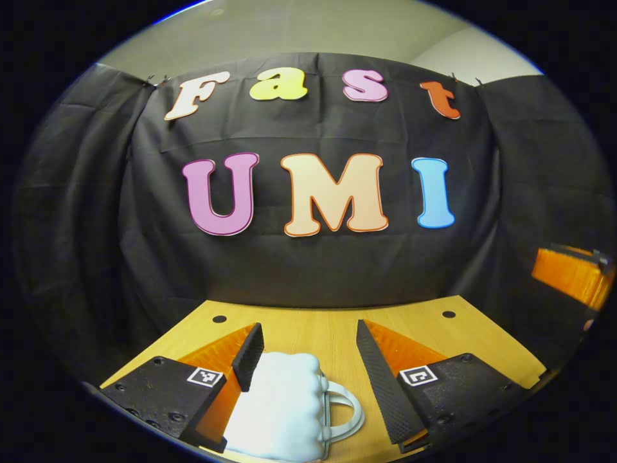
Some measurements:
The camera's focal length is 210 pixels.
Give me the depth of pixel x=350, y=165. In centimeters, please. 63.6 cm.
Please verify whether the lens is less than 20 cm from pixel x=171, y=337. No.
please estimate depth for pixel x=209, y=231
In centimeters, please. 66.2 cm.
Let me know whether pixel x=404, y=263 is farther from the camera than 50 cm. Yes.
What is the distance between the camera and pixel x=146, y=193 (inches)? 24.8 in.
